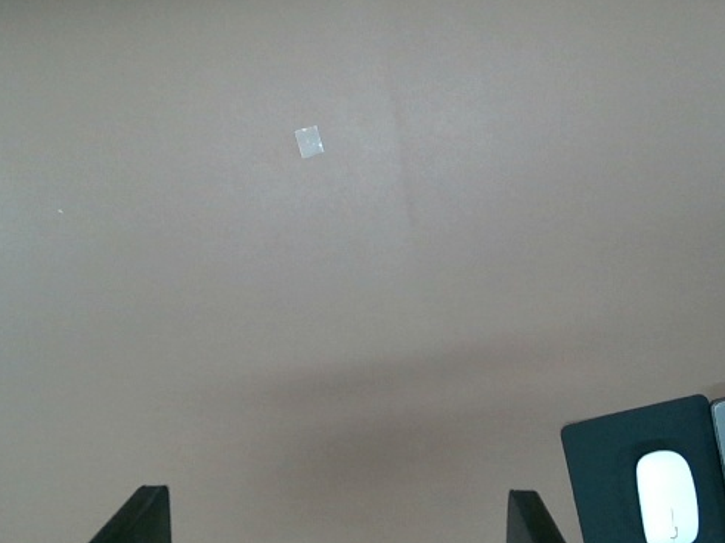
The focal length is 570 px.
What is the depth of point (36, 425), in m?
0.636
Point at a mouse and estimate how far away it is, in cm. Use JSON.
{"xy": [671, 499], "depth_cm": 61.5}
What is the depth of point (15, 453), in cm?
64.0
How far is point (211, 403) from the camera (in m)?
0.629
